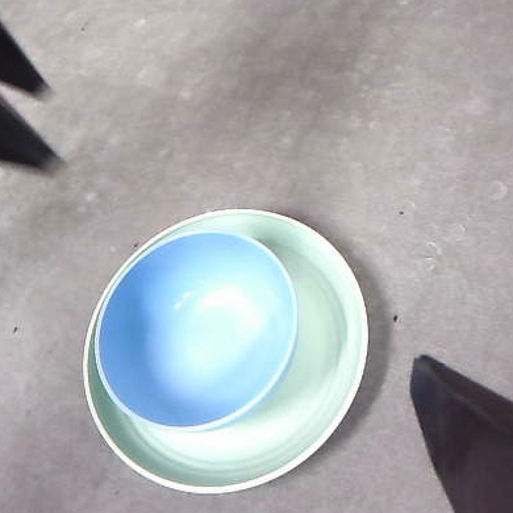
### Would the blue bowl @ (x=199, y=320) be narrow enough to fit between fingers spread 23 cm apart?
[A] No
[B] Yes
B

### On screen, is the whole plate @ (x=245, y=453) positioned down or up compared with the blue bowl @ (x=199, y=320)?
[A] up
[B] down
B

